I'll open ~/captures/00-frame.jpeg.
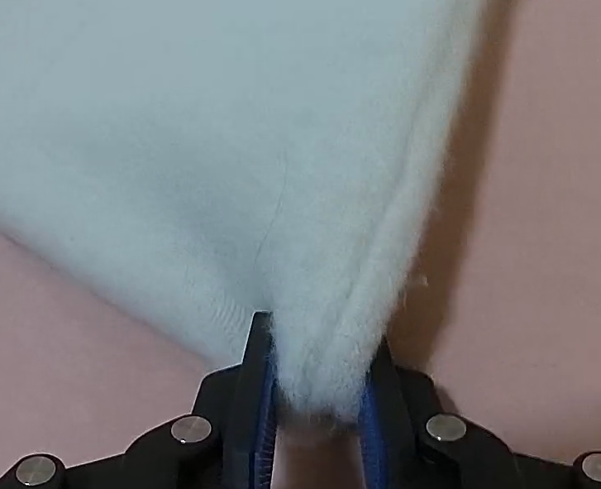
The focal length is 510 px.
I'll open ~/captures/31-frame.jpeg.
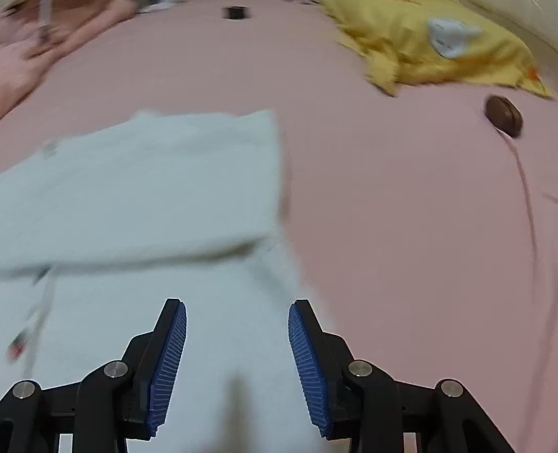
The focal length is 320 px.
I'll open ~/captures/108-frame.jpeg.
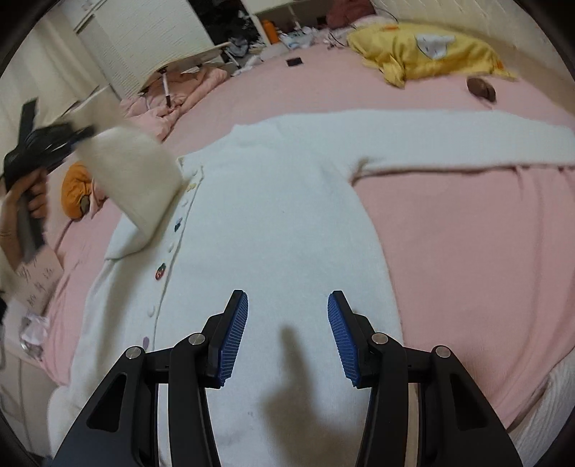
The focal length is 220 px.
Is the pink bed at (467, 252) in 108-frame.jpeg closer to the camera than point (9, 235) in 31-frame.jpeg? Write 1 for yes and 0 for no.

1

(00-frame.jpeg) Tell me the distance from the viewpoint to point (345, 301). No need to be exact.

11 centimeters

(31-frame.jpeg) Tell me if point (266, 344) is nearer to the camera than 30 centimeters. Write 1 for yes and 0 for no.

1

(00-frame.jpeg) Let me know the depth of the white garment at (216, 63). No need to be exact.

17 centimeters

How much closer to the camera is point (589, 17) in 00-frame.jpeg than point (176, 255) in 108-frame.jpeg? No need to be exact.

14 centimeters

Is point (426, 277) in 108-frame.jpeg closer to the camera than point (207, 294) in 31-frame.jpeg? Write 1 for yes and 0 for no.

1

